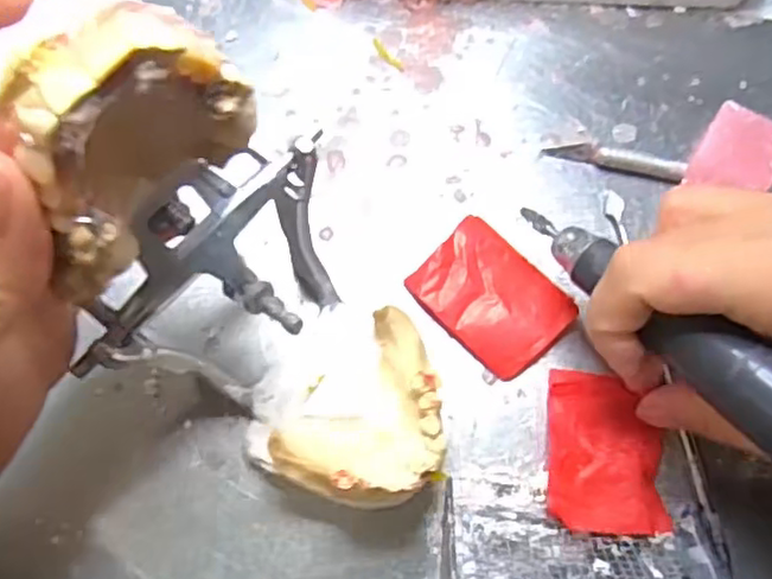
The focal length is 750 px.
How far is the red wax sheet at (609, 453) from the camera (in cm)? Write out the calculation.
Edge pixels: (608, 374), (609, 536)
Real span: about 5.5 cm
Span in the image = sqrt((609 - 608)^2 + (536 - 374)^2) = 162 px
Depth = focal length * real span / span in the image = 750 * 5.5 / 162 = 25.5 cm
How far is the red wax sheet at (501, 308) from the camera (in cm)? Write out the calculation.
Edge pixels: (435, 249), (546, 353)
Real span: about 5.6 cm
Span in the image = sqrt((546 - 435)^2 + (353 - 249)^2) = 152 px
Depth = focal length * real span / span in the image = 750 * 5.6 / 152 = 27.6 cm
